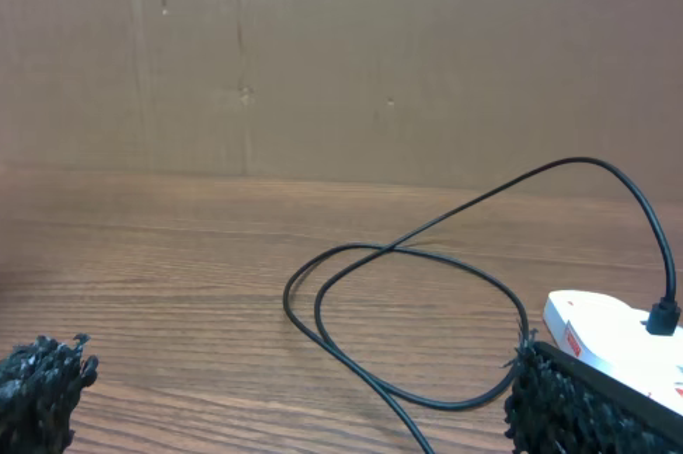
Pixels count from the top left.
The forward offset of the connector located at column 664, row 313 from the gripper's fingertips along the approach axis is 15.9 centimeters.
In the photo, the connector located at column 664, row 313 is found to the right of the gripper.
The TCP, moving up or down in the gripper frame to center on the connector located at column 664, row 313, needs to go 11.3 centimeters down.
